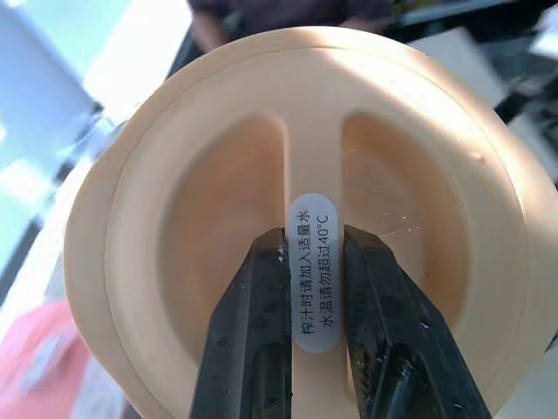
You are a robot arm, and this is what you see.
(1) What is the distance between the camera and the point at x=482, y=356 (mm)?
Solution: around 94 mm
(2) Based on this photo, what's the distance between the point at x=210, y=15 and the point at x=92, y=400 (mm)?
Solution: around 930 mm
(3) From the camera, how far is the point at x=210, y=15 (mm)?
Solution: around 931 mm
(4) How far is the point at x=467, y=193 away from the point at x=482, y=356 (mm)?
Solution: around 45 mm
